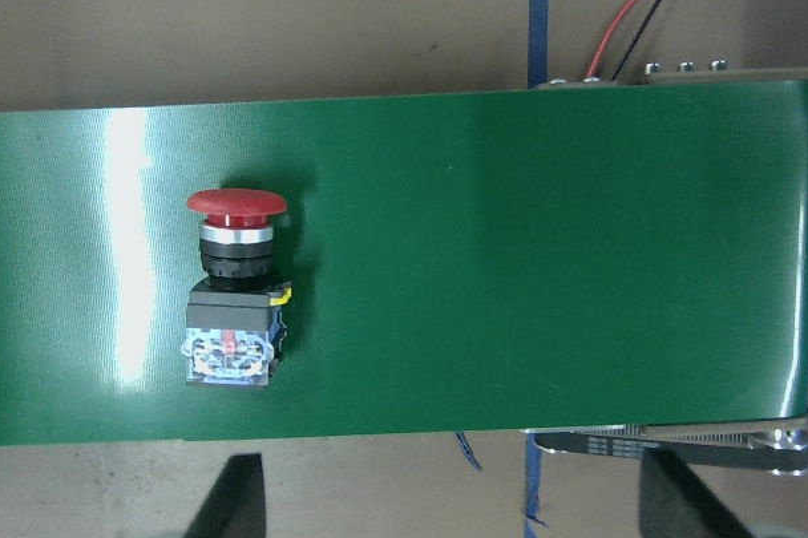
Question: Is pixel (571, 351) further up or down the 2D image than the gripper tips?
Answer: up

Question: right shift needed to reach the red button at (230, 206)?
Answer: nope

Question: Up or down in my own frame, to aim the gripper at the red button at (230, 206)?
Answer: up

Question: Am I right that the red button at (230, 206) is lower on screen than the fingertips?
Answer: nope

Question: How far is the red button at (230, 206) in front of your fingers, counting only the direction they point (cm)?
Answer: 9.4

